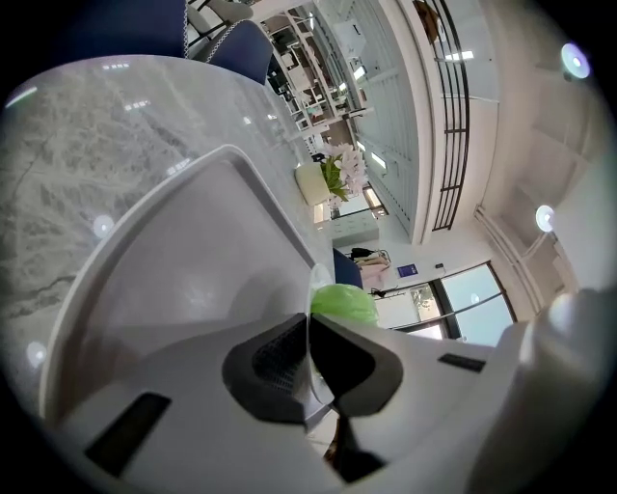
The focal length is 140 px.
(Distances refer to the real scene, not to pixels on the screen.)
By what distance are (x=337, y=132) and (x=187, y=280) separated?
6789mm

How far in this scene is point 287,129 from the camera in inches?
18.58

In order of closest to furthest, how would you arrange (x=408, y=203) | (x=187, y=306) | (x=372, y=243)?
(x=187, y=306) → (x=408, y=203) → (x=372, y=243)

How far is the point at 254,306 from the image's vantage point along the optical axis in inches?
5.06

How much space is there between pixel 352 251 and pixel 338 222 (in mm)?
1241

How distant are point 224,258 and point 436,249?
4573mm

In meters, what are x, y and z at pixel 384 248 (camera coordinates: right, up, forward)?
(2.126, -0.107, 3.751)

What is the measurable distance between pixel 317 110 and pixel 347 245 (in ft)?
11.292

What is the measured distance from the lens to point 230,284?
0.362ft

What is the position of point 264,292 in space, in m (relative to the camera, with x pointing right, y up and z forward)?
(-0.045, -0.051, 0.147)

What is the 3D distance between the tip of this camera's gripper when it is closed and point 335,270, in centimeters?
77.9

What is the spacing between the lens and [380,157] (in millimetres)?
3756

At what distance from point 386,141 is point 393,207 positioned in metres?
2.068

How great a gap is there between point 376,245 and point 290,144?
158.02 inches

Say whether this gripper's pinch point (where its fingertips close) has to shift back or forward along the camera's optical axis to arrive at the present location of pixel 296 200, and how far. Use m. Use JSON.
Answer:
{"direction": "forward", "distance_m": 0.251}

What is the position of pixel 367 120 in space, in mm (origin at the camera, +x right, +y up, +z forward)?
(1948, 3995, 3643)

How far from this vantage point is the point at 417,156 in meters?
1.977

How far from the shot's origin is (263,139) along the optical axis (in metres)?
0.261

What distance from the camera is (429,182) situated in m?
2.229

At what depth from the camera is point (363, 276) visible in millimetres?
3229

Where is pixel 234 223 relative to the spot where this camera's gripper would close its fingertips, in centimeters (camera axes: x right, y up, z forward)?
(-7.6, 7.3, 1.9)

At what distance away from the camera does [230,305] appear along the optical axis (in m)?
0.105

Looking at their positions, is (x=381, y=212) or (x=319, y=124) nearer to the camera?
(x=319, y=124)

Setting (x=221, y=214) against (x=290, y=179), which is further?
(x=290, y=179)

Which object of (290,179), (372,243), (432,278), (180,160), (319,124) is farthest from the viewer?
(372,243)

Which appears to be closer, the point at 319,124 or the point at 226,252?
the point at 226,252

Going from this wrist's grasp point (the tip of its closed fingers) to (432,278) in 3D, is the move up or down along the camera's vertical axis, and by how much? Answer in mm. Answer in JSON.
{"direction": "down", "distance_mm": 748}
